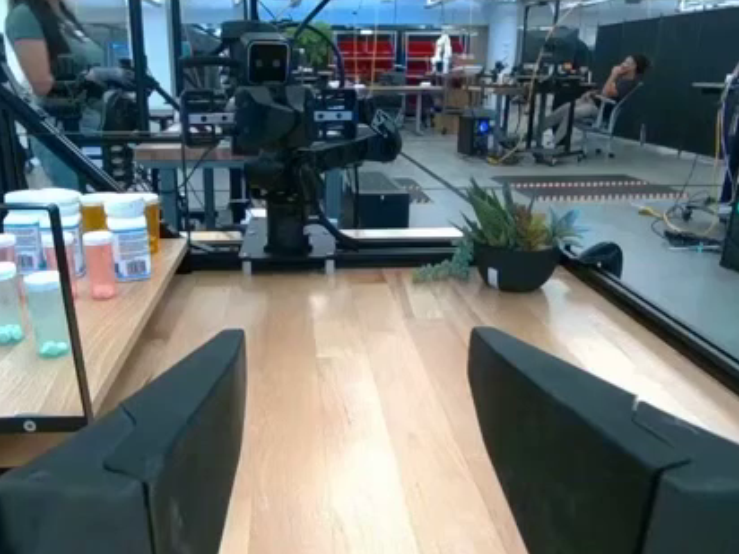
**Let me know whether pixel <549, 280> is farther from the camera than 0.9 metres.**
no

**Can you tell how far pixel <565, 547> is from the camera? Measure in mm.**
81 millimetres

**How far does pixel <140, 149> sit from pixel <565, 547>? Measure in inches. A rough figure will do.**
78 inches

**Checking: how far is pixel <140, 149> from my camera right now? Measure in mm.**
1836 millimetres

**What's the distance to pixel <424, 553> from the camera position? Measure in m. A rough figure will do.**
0.32 metres

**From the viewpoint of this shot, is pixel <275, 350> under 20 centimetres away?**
no

